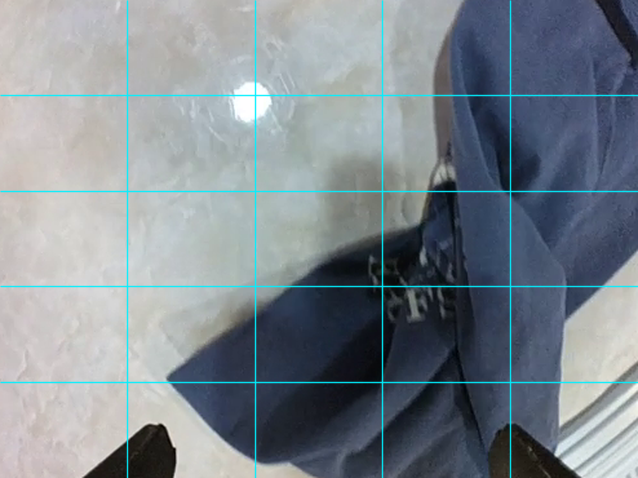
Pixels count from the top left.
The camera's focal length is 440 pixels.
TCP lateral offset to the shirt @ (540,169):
Right: 4 in
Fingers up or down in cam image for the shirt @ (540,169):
Up
